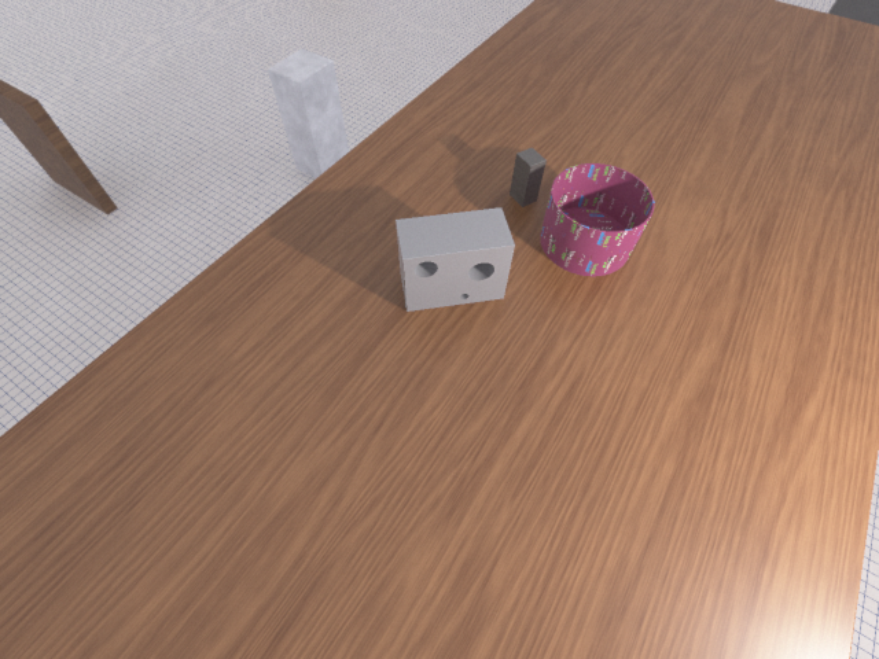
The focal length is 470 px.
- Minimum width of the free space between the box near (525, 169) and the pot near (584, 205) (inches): 1.5
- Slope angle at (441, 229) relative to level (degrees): 0
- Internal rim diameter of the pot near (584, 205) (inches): 4.9
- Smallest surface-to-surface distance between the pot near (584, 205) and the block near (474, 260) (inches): 2.9
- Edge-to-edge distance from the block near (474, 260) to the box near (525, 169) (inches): 4.7
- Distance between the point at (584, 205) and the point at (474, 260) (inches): 9.8
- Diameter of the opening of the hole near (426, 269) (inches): 1.1
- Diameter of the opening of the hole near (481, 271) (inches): 1.2
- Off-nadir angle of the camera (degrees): 33
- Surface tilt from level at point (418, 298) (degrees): 90
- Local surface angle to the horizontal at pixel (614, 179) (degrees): 90
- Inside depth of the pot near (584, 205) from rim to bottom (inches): 2.9
